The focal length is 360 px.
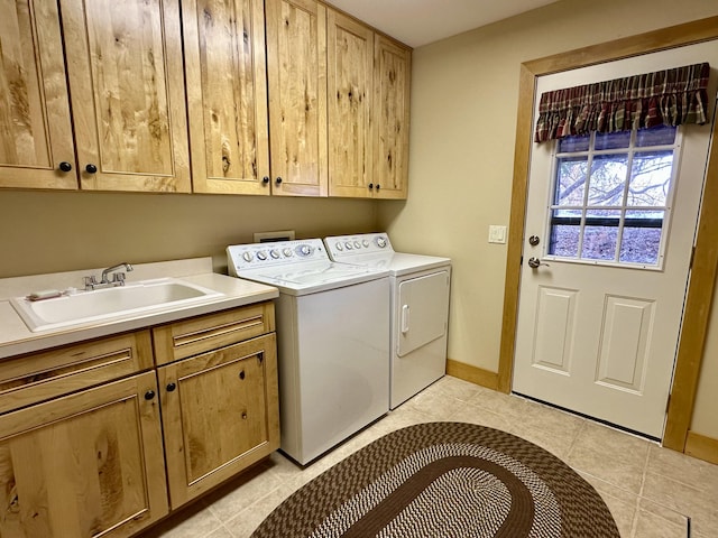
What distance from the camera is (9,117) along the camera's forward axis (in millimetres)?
1157

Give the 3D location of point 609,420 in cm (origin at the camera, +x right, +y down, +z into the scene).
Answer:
(149, 90, 214)

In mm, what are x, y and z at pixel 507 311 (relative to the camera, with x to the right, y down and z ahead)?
(1001, 283, 2438)

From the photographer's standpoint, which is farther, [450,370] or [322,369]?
[450,370]

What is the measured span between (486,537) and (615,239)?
5.38 feet

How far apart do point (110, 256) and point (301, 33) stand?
1.49 metres

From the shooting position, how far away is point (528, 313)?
7.78 feet

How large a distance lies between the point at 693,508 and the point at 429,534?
3.90 feet

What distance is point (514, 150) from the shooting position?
2277 mm

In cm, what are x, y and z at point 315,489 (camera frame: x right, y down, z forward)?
(-20, 101, 165)

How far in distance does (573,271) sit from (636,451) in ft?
3.30

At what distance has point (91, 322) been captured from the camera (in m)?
1.15

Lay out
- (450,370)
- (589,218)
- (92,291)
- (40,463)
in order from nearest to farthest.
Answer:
(40,463) → (92,291) → (589,218) → (450,370)

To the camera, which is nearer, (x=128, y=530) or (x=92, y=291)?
(x=128, y=530)

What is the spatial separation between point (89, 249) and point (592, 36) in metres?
2.75

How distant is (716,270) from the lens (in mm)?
1747

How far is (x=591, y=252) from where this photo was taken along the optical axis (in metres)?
2.10

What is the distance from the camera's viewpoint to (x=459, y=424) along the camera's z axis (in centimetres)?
215

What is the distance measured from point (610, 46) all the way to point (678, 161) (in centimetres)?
69

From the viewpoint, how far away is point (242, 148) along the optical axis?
1.76 meters

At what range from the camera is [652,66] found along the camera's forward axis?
1.81 metres

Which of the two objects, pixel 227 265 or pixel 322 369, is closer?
pixel 322 369

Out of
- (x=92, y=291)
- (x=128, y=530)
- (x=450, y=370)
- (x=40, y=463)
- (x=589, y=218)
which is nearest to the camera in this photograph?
(x=40, y=463)
